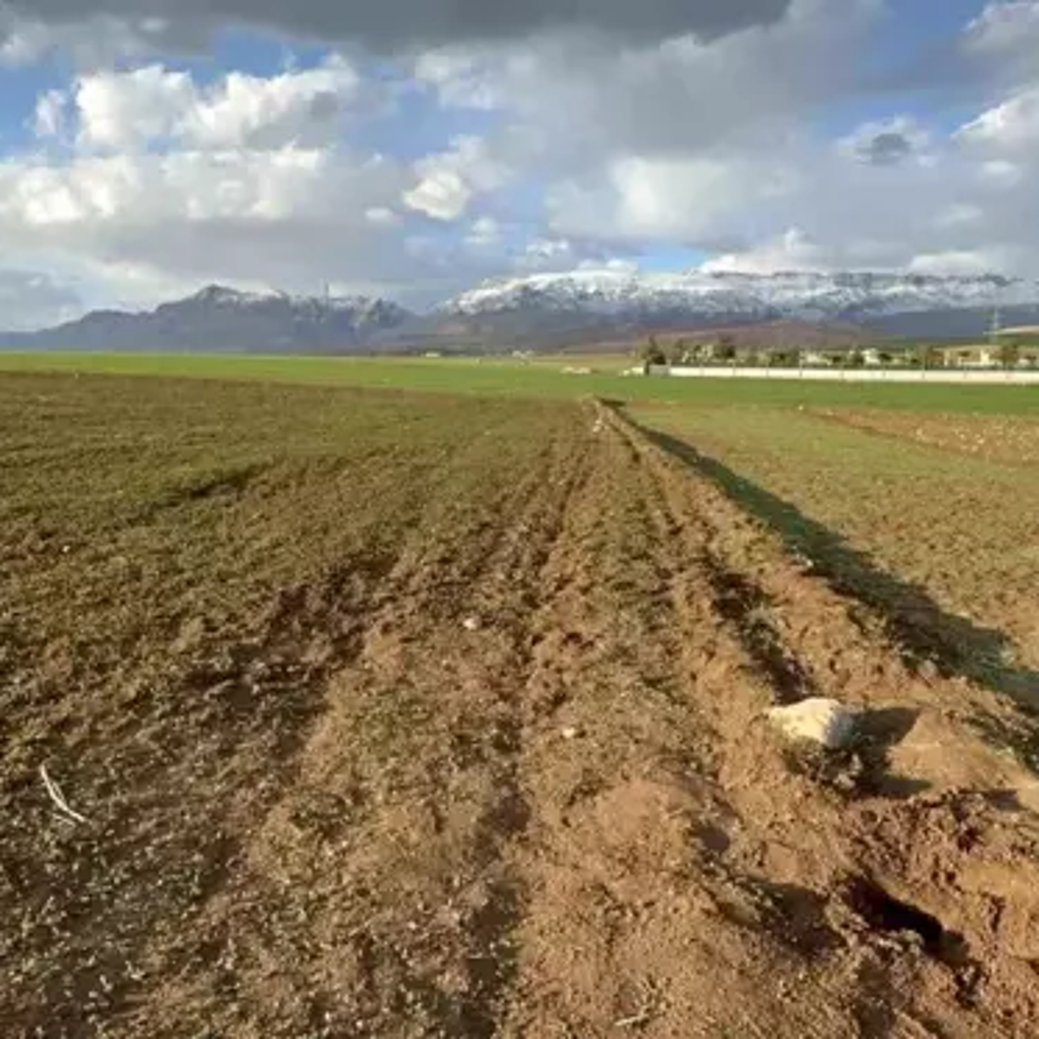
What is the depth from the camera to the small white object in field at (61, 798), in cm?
620.3
